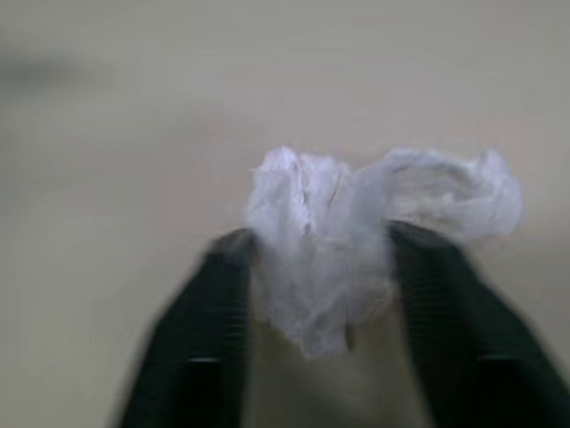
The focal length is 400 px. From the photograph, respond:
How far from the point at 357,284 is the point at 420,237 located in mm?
22

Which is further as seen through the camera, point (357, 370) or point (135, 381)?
point (357, 370)

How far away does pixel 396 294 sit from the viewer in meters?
0.095

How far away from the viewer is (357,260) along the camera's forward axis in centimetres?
10.0

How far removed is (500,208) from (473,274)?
38 mm

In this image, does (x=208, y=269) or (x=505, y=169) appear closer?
(x=208, y=269)

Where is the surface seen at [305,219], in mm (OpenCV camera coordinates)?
(5, 1, 104)

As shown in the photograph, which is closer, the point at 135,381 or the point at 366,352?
the point at 135,381

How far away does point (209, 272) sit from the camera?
0.252ft

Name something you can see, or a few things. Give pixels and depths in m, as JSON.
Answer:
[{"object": "paper wad", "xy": [366, 239], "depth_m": 0.102}]

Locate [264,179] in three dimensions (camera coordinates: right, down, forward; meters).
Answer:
(-0.006, -0.010, 0.115)

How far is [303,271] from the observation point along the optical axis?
0.100m

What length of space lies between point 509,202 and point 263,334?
0.073 m

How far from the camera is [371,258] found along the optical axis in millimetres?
101

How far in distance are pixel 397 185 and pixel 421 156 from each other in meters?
0.012

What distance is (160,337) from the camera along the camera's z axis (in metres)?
0.067

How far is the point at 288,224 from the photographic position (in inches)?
4.10

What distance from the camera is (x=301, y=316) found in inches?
3.85
